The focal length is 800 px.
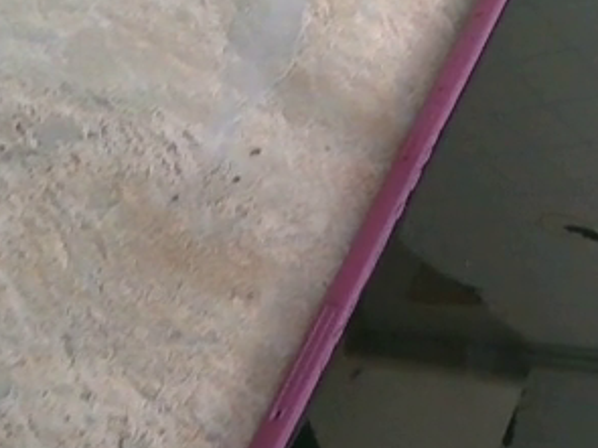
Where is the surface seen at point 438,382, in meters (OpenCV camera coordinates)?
(0.022, 0.025, 0.122)

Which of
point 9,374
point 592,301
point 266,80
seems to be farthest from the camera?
point 592,301

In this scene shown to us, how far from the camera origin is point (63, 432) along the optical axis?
0.099 meters

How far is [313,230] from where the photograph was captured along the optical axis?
122mm

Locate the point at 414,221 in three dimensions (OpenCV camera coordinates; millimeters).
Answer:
(18, 0, 121)

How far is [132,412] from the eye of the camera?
10.4cm

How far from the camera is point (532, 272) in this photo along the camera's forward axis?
13.4cm

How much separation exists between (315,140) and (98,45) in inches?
1.35

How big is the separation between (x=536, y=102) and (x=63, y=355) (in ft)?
0.288

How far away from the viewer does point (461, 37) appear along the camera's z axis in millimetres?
136

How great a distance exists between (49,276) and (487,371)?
70 mm

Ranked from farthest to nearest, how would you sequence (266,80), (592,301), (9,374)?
(592,301), (266,80), (9,374)

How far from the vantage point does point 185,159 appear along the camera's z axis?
0.364 ft

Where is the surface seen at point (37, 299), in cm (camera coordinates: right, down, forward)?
(-3.1, 0.9, 9.9)

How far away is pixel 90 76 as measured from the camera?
0.105m

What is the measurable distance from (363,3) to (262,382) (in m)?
0.062

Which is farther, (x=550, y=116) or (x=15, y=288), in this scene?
(x=550, y=116)

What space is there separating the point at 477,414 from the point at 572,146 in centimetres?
5.2

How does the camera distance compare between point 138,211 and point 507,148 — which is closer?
point 138,211

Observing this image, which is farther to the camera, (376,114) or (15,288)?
(376,114)

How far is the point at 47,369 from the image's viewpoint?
99 mm

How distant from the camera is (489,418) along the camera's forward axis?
12.7cm
